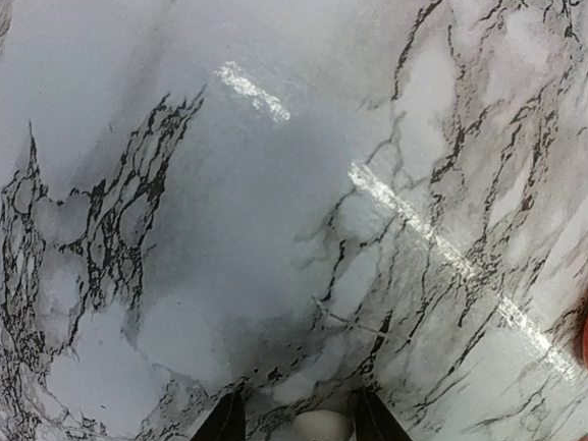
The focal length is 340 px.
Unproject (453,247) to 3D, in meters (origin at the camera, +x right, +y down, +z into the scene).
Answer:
(0.041, 0.007, 0.082)

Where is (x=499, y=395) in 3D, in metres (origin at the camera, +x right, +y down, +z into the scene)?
(0.069, 0.058, 0.090)

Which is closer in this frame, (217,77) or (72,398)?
(217,77)

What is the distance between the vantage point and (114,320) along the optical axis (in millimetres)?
92

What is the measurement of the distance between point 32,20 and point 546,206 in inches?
6.51

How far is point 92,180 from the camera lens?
0.084 meters

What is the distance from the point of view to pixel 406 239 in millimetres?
83

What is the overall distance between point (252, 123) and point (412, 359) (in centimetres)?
7.7

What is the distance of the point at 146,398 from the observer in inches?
3.84

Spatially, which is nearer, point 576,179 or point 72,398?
point 576,179

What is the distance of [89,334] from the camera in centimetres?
9.4

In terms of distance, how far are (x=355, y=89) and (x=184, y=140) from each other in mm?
43

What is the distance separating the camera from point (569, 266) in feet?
0.265

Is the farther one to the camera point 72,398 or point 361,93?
point 72,398

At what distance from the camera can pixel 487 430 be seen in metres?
0.094

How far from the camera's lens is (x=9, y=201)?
3.43 inches

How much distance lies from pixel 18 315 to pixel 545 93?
0.608 ft

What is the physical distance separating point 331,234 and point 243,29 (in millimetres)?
55

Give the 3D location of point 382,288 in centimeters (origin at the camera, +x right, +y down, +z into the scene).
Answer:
(2.3, 1.7, 8.5)

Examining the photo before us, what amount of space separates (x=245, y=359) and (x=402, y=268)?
1.97 inches

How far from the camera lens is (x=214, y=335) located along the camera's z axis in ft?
0.297
